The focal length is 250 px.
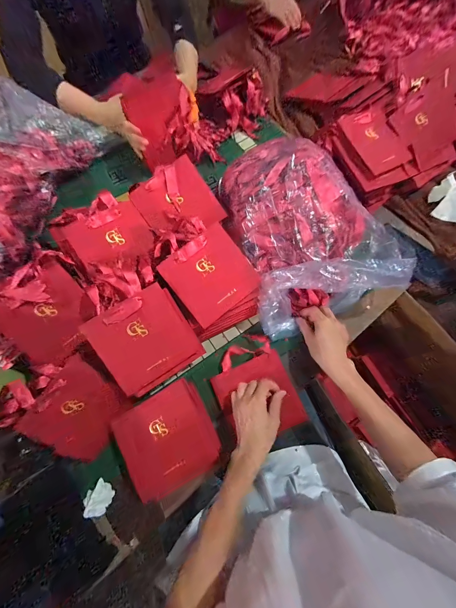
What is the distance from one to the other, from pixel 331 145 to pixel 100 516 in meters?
0.824

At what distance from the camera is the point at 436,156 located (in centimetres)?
61.5

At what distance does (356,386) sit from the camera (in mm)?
430

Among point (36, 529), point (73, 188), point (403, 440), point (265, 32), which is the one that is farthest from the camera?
point (265, 32)

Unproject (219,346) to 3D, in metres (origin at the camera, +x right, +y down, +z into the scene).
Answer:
(-0.018, 0.086, 0.516)

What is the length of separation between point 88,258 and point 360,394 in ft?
1.744

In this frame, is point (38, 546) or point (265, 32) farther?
point (265, 32)

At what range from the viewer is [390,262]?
1.375 ft

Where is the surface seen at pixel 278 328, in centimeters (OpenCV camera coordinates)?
(10.2, 4.9, 50.5)

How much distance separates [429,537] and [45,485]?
593 millimetres

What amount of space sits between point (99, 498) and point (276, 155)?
0.692 meters

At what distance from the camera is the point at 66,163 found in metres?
0.602

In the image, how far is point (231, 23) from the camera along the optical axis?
0.822 m

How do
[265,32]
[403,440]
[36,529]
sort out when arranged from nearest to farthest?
[403,440], [36,529], [265,32]

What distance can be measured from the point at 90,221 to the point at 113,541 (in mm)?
545

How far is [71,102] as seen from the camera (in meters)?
0.577

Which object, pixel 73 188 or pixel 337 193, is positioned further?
pixel 73 188

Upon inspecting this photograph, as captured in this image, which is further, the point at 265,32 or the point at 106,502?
the point at 265,32

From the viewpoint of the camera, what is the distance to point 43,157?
575 mm

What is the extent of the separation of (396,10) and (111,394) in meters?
1.300

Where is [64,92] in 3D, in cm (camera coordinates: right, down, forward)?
(-37.1, -48.0, 56.9)

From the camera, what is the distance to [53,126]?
22.39 inches

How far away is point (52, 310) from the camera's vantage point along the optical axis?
0.440 meters
